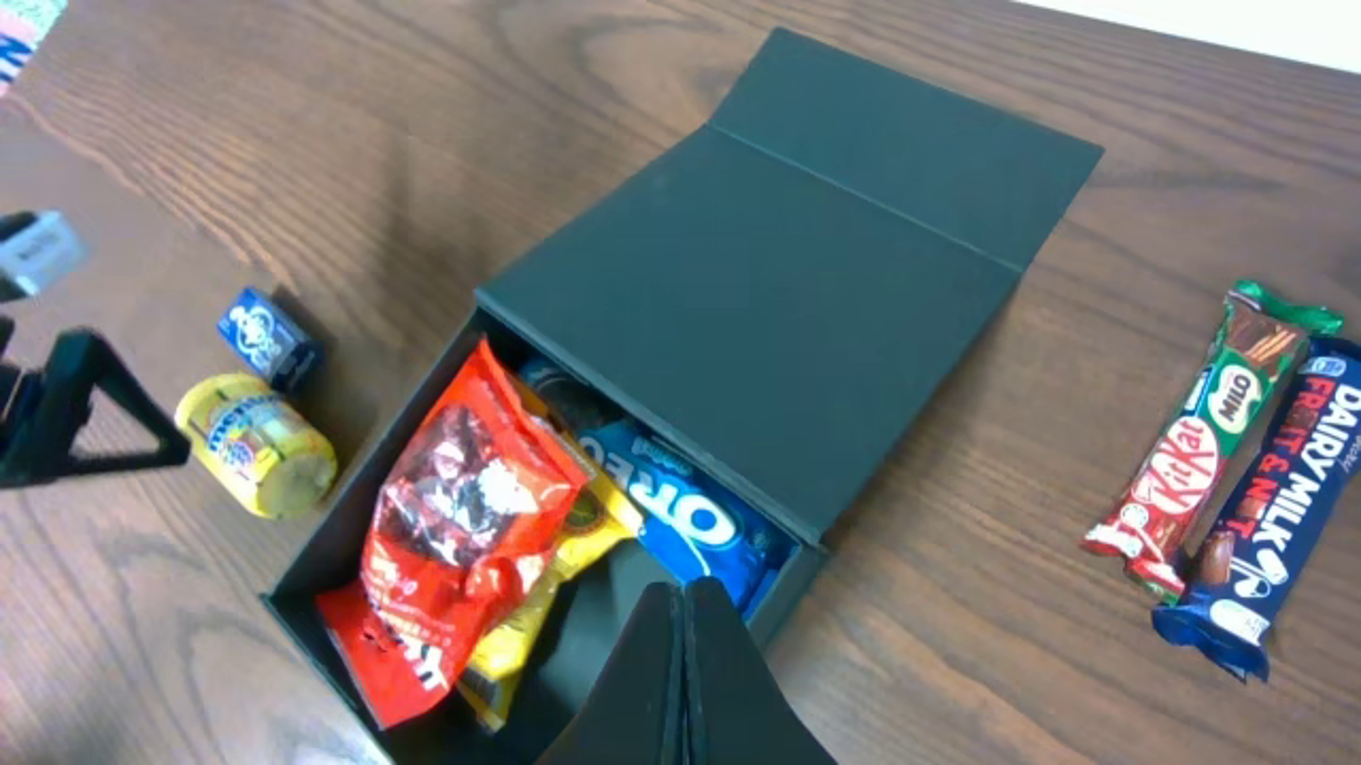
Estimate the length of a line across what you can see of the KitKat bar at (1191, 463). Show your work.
Actual size ≈ 13.2 cm
Edge pixels: (1128, 571), (1287, 305)
Size in pixels = √((1287 − 1128)² + (571 − 305)²) = 310 px
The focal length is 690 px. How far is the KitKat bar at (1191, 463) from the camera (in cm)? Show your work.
Depth = focal length × actual size ÷ size in pixels = 690 × 13.2 ÷ 310 = 29.4 cm
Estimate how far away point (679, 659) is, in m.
0.074
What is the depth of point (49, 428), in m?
0.271
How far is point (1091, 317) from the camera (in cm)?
32.3
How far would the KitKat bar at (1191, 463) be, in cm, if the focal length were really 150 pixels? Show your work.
Depth = focal length × actual size ÷ size in pixels = 150 × 13.2 ÷ 310 = 6.4 cm
